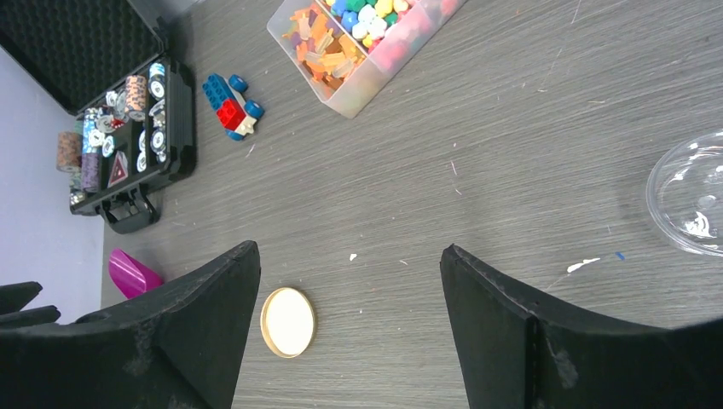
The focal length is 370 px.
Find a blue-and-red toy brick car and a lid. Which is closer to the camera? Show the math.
Blue-and-red toy brick car: at (240, 112), depth ~ 51.9 cm
Lid: at (684, 195), depth ~ 28.7 cm
Compare the depths: 28.7 < 51.9
Answer: lid
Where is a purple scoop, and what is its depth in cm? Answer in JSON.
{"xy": [134, 277], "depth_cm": 59.6}
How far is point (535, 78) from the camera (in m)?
0.36
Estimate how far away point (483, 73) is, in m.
0.38
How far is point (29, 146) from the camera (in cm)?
71.7
